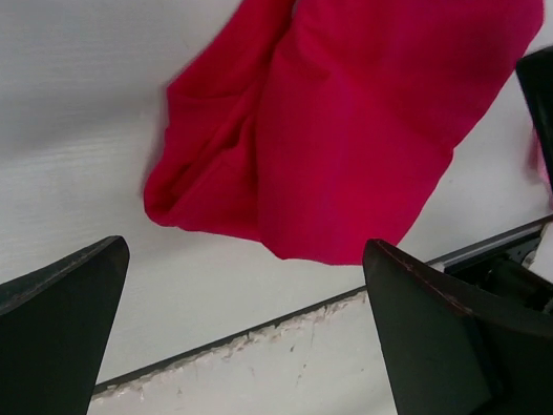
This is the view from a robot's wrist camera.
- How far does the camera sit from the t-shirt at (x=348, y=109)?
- 22.4 centimeters.
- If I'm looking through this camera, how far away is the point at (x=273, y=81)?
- 20.8 centimeters.
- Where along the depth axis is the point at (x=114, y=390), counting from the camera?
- 28.1 centimeters.
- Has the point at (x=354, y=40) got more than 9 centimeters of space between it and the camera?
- Yes.
